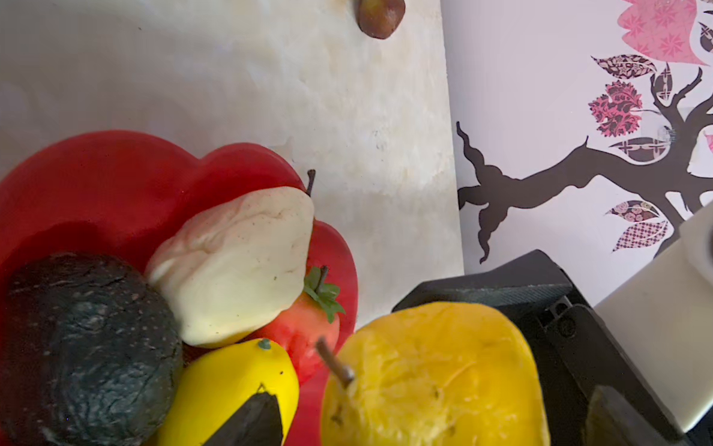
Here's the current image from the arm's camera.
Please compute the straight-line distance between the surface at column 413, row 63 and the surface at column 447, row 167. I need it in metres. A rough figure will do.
Around 0.18 metres.
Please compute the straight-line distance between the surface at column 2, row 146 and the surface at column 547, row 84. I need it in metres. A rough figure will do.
Around 0.68 metres.
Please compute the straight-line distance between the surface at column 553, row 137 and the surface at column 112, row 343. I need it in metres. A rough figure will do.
Around 0.67 metres.
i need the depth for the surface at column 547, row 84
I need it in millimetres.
It's about 641 millimetres away.
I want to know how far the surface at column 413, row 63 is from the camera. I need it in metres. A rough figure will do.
0.56 metres.
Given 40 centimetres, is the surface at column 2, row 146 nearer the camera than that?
yes
